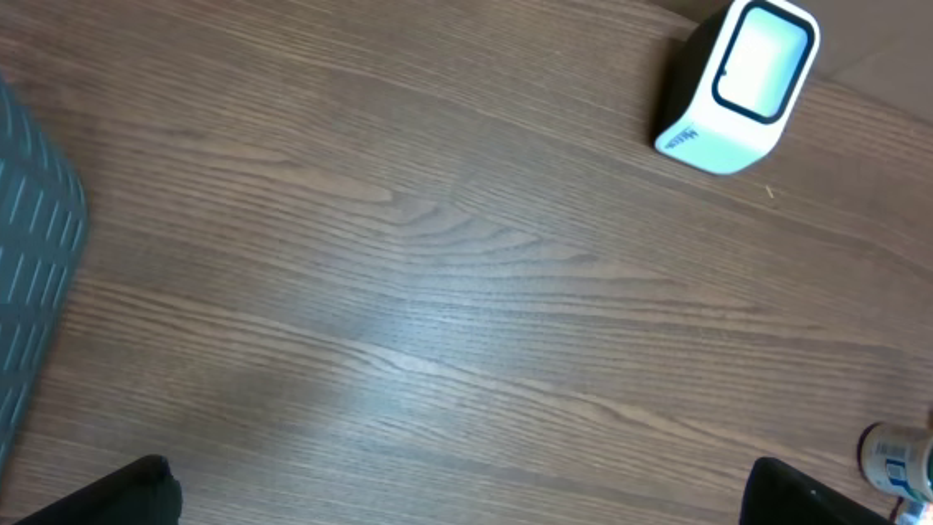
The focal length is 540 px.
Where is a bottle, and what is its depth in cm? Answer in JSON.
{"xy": [912, 459], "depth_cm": 47.3}
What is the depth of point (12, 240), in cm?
25.1
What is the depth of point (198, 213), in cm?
39.3
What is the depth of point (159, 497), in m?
0.09
